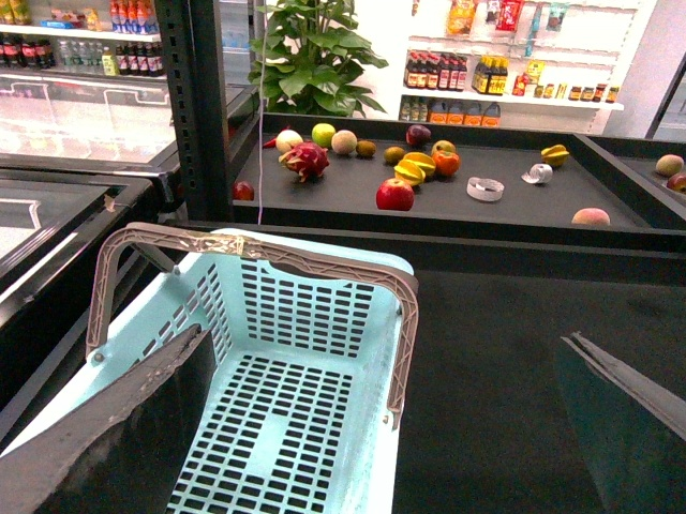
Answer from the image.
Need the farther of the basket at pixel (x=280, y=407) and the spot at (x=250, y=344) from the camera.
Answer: The spot at (x=250, y=344)
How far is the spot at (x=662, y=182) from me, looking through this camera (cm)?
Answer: 147.0 cm
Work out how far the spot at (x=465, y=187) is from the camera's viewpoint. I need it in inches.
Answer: 51.3 in
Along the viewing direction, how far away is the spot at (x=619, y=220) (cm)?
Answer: 118.2 cm
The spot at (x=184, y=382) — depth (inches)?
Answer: 3.4 in
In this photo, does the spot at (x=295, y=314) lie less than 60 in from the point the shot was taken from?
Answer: Yep
